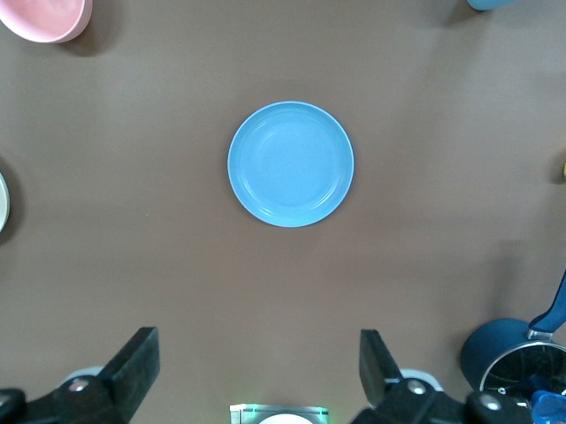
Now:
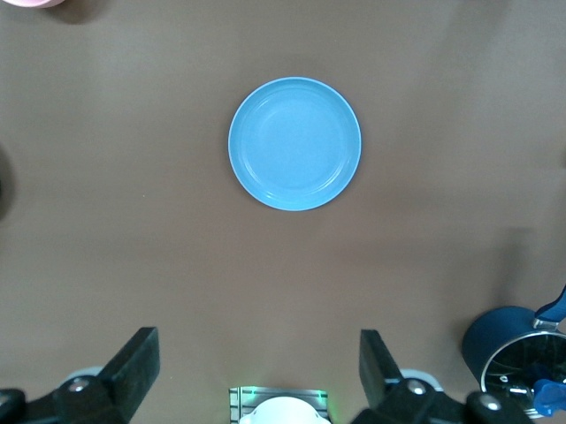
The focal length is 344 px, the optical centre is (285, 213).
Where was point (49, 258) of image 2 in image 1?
[55, 276]
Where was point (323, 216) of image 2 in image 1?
[319, 232]
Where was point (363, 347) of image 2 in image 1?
on the gripper
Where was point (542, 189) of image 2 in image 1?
[529, 203]
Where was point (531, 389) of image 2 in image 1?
[530, 401]
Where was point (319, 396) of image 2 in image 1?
[320, 413]
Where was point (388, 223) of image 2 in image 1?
[382, 238]
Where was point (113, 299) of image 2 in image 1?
[116, 316]
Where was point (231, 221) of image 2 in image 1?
[230, 238]
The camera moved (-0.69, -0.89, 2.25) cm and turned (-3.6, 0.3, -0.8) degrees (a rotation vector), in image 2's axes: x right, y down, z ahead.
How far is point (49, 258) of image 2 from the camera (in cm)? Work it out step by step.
Match in image 1: (55, 276)
Lens distortion: small
With the camera's turn undone = (55, 276) rotated by (3.6, -0.3, 0.8) degrees = (54, 251)
Shift in y = 251 - 258 = -7 px, too small to triangulate
Estimated depth ≈ 60.5 cm
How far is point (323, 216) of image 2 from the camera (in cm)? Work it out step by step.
Match in image 1: (319, 232)
Lens distortion: small
With the camera's turn undone = (319, 232) rotated by (3.6, -0.3, 0.8) degrees = (317, 211)
Shift in x = 317 - 323 = -6 px, too small to triangulate
Estimated depth ≈ 56.8 cm
